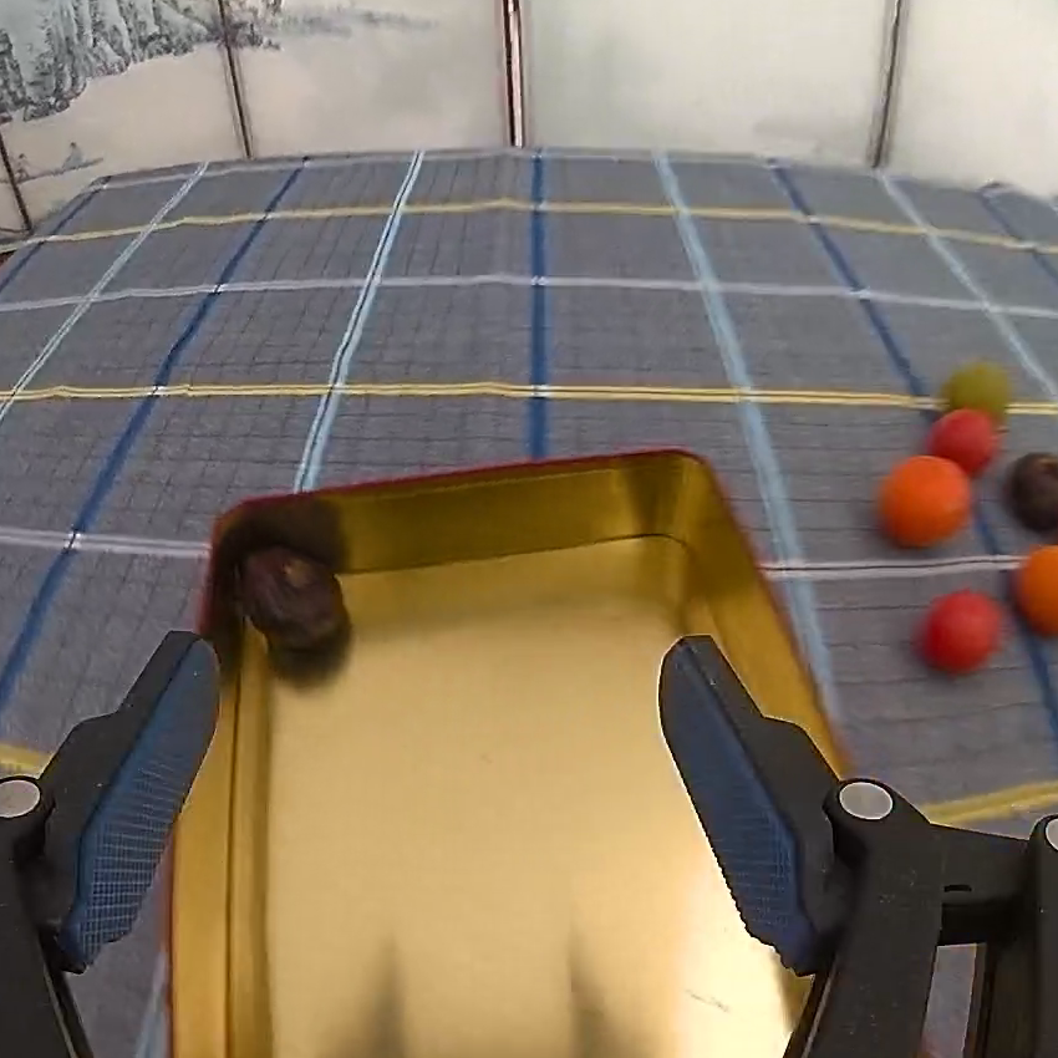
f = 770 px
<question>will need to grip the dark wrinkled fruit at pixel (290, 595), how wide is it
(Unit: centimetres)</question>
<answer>Around 3.7 cm across.</answer>
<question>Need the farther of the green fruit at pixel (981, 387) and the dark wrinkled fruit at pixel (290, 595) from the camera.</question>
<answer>The green fruit.</answer>
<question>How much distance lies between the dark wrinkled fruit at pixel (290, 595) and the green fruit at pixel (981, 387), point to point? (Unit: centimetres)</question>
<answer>Roughly 33.4 cm in a straight line.</answer>
